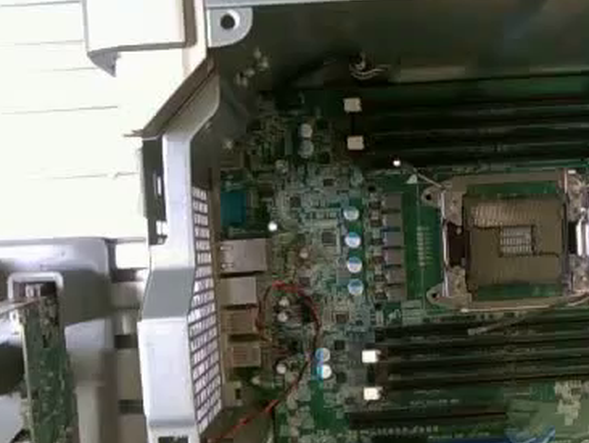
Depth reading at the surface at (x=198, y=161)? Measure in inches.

About 9.5 inches

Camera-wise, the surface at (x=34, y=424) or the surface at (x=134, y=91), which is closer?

The surface at (x=134, y=91)

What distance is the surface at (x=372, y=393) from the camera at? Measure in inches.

About 13.3 inches

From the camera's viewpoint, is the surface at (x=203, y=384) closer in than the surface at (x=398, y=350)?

Yes

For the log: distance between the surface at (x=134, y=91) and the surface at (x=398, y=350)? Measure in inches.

About 8.2 inches

